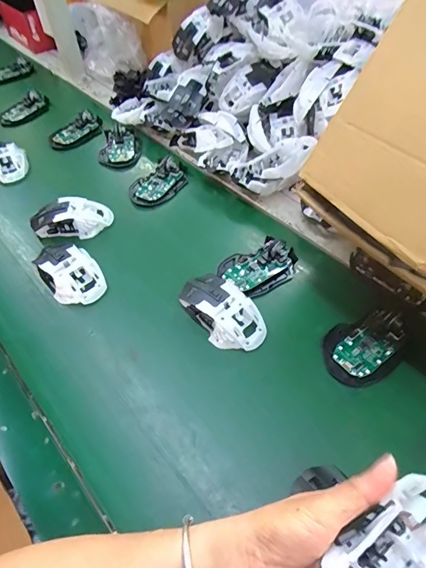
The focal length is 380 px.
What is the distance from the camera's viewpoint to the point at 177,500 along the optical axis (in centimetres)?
35.3

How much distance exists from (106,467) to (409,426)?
30.7cm

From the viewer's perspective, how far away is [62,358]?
1.473ft

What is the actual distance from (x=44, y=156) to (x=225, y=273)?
43.1cm

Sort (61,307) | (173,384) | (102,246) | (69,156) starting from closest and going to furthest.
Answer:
(173,384)
(61,307)
(102,246)
(69,156)

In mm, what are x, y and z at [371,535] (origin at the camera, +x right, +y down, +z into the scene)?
(98, 155, 236)

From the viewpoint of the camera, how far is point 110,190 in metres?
0.634

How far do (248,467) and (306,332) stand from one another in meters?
0.165

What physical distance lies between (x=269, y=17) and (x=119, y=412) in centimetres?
63.7

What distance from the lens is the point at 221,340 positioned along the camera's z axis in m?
0.445

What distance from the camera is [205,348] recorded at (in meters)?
0.450

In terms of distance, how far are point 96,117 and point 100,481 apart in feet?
2.182

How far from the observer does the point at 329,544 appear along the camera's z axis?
0.237m

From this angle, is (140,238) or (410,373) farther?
(140,238)

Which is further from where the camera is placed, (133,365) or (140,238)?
(140,238)

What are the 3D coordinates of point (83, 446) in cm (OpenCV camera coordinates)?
(-13.2, 16.5, 38.8)

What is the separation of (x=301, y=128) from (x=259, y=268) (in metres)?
0.251

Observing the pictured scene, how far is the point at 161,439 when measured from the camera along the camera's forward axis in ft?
1.257

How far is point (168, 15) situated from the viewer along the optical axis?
2.456 feet

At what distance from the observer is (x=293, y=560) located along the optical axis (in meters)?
0.240

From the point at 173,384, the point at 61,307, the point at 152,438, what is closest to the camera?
the point at 152,438

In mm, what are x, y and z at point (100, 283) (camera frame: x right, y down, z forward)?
(-147, -1, 499)
